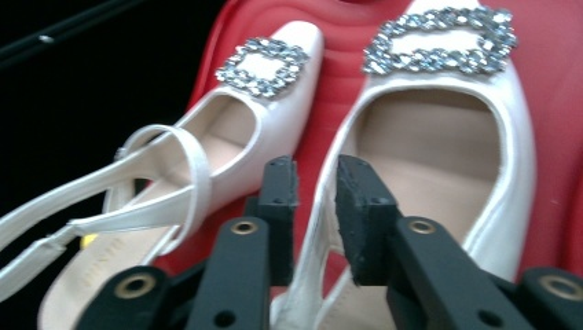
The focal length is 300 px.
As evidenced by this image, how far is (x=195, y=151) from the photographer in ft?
0.496

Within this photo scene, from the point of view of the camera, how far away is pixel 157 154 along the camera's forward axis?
0.192 meters

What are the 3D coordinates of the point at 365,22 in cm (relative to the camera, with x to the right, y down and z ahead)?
(5.0, -9.5, 20.0)

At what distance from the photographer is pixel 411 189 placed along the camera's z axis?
0.508 ft

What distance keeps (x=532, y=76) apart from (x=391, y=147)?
0.237 ft

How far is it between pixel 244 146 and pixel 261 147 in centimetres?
3.9

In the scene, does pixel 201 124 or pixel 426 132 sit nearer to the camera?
pixel 426 132

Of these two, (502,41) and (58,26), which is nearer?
(502,41)

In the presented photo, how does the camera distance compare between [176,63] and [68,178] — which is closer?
[68,178]

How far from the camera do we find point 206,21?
1.167 m

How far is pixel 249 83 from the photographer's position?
0.175 metres

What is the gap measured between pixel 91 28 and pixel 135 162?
3.103 ft

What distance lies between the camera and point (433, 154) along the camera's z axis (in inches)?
6.03

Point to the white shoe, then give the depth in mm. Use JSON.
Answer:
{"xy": [442, 171], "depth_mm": 151}

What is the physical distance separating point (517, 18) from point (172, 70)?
3.774 feet

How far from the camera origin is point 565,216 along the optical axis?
11.9cm

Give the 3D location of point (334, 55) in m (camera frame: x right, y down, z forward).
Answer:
(0.030, -0.074, 0.203)

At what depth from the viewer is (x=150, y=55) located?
1.041m
